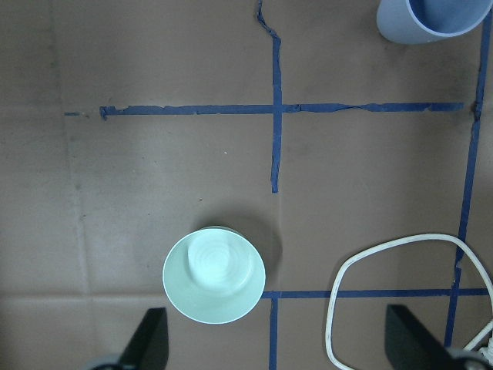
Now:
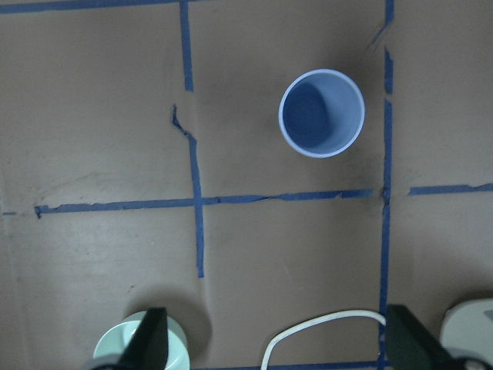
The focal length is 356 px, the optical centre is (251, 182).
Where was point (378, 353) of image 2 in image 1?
[453, 280]
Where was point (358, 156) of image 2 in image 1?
[452, 65]
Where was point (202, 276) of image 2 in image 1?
[276, 191]
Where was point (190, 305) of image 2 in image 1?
[260, 223]
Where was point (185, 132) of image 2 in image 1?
[269, 30]
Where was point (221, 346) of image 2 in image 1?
[289, 268]
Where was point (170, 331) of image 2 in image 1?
[241, 246]
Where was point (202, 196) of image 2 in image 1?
[283, 102]
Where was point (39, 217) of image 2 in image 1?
[105, 119]
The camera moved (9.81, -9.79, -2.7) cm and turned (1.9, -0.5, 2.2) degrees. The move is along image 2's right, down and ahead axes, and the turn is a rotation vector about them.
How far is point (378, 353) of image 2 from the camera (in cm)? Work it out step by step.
Same point in image 1: (453, 280)
Lens distortion: small
Without the rotation = (453, 280) rotated by (-1.9, 0.5, -2.2) degrees = (463, 285)
Parallax in x = 463 - 378 = 85 px
Pixels from centre = 463 - 251 = 212 px
Depth = (focal length · move right - pixels from centre · move ahead) / parallax = (356 · 9.81 - 212 · (-2.7)) / 85 = (3492.36 - (-572.4)) / 85 = 4064.76 / 85 = 47.8 cm
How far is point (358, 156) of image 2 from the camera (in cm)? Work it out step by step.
Same point in image 1: (452, 65)
Lens distortion: small
Without the rotation = (452, 65) rotated by (-1.9, 0.5, -2.2) degrees = (450, 70)
Parallax in x = 450 - 358 = 92 px
Pixels from centre = 450 - 251 = 199 px
Depth = (focal length · move right - pixels from centre · move ahead) / parallax = (356 · 9.81 - 199 · (-2.7)) / 92 = (3492.36 - (-537.3)) / 92 = 4029.66 / 92 = 43.8 cm
